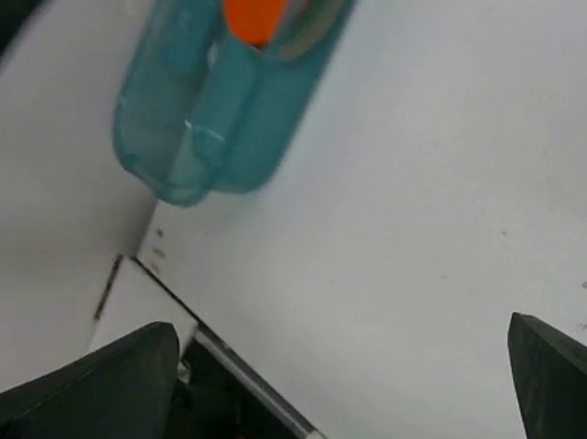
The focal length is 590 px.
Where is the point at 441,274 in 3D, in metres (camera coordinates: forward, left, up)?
(0.431, -0.112, -0.042)

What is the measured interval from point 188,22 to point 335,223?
1.113ft

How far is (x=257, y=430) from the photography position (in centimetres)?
53.0

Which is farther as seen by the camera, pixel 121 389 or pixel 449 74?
pixel 449 74

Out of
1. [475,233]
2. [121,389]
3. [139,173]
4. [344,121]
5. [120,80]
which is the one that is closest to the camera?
[121,389]

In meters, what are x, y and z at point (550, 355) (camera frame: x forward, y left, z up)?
(0.110, -0.051, -0.027)

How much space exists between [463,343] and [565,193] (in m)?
0.126

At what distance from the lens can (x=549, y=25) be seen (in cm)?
41.3

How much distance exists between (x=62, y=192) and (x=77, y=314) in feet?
0.536

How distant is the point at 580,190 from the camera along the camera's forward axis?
367 mm

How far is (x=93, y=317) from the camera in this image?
78.9 centimetres

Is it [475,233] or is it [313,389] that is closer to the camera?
[475,233]

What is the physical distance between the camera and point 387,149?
50.0cm

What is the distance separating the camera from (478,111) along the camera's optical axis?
441 mm

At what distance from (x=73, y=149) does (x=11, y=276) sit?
0.164 metres

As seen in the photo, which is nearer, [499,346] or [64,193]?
[499,346]

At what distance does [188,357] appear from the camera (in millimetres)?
631

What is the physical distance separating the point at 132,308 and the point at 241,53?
0.333m

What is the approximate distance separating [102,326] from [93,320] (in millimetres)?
21

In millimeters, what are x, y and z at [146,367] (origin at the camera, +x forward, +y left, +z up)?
(131, 32, -33)

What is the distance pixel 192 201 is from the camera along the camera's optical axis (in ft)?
1.865

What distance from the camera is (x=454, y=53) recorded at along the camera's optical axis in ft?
1.545

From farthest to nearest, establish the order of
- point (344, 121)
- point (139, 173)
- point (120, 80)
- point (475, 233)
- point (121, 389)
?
point (120, 80), point (139, 173), point (344, 121), point (475, 233), point (121, 389)
